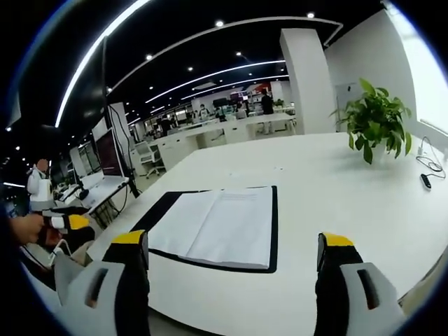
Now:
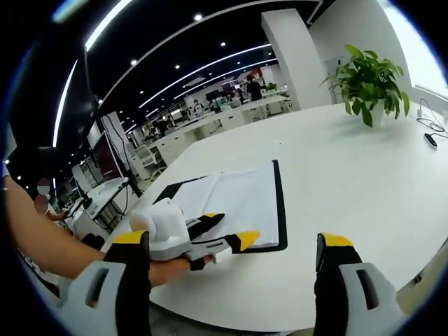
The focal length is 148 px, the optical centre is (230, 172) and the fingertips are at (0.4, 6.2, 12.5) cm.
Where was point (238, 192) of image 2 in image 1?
[236, 214]
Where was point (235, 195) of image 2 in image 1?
[233, 217]
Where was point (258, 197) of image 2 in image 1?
[255, 221]
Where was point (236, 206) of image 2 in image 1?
[234, 227]
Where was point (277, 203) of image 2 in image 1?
[272, 230]
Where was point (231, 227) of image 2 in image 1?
[226, 247]
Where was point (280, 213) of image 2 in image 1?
[273, 239]
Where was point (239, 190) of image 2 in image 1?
[237, 212]
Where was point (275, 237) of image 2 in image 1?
[266, 261]
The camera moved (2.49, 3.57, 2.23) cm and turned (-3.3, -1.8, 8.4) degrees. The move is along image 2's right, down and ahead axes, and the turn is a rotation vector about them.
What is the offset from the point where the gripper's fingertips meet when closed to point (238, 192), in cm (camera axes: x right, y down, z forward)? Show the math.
Match in image 1: (236, 214)
Lens distortion: too large to triangulate
Depth ~ 38.1 cm
Right of the camera ~ 2.2 cm
Down from the camera ~ 5.4 cm
From the fingertips = (right, down, depth) - fingertips = (2.2, 5.4, 38.1) - (0.4, 6.2, 12.5) = (1.8, -0.8, 25.6) cm
Would the fingertips close on that exact spot? no
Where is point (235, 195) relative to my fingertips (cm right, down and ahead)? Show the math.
Match in image 1: (233, 217)
Lens distortion: too large to triangulate
Depth ~ 37.7 cm
Right of the camera ~ 1.4 cm
Down from the camera ~ 6.1 cm
From the fingertips = (right, down, depth) - fingertips = (1.4, 6.1, 37.7) - (0.4, 6.2, 12.5) = (1.0, -0.1, 25.2) cm
Would the fingertips close on that exact spot? no
